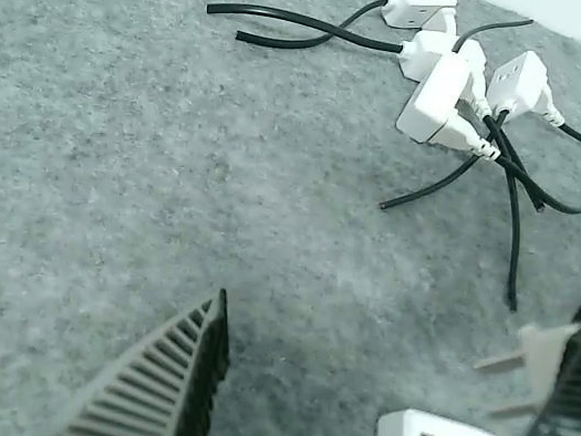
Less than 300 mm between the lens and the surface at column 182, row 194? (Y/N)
Y
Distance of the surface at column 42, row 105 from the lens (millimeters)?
207 mm
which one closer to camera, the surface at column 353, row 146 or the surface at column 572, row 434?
The surface at column 572, row 434
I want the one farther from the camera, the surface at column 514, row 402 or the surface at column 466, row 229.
The surface at column 466, row 229
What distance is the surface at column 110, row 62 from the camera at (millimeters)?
235 mm
